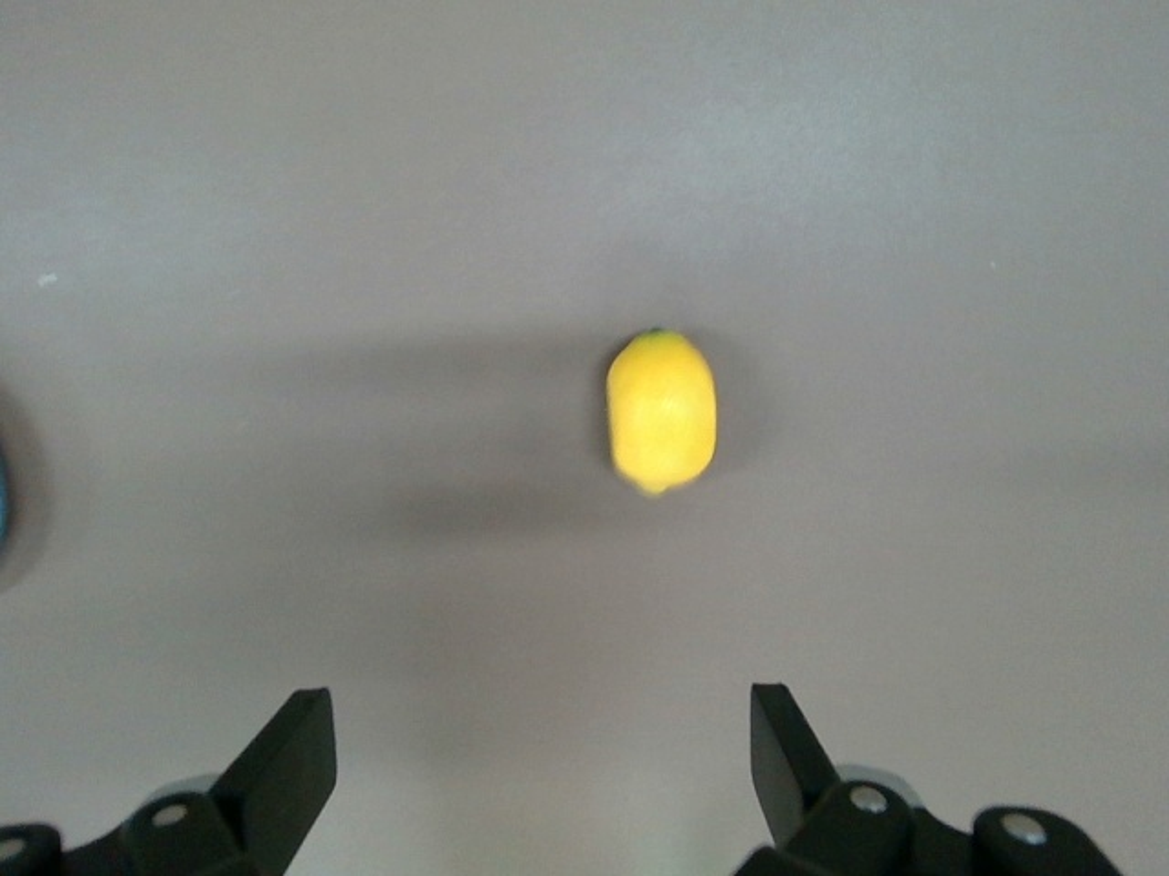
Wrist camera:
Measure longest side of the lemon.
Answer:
9 cm
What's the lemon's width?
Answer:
6 cm
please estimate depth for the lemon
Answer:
38 cm
